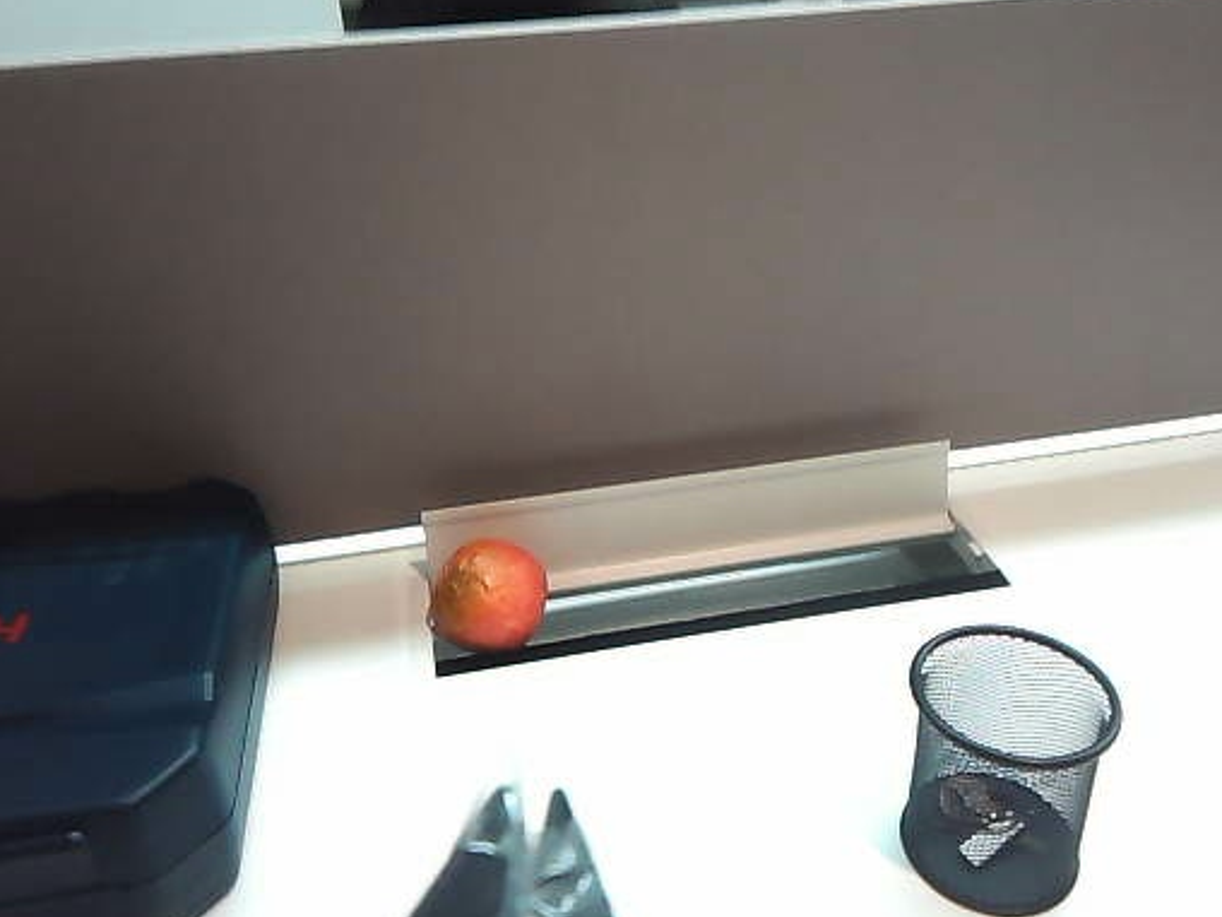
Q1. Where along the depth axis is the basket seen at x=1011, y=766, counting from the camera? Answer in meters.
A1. Around 0.460 m.

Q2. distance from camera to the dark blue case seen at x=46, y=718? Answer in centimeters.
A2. About 50.8 cm from the camera.

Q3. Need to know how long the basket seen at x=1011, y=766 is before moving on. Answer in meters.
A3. close to 0.130 m

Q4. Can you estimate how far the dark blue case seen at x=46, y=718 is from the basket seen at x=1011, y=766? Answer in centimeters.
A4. Just about 43.3 cm.

